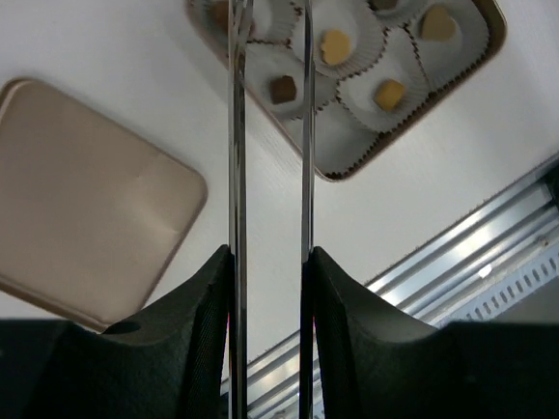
What's the depth to the spot at pixel [253, 155]? Answer in a sentence.
In camera coordinates, the spot at pixel [253, 155] has a depth of 34.6 centimetres.
is the spot at pixel [218, 198] more distant from the lens than the spot at pixel [441, 273]
(Y/N)
N.
From this vantage point, how far off is the spot at pixel [169, 182]? Answer in a sentence.
The range from the camera to the spot at pixel [169, 182] is 34.3 centimetres.
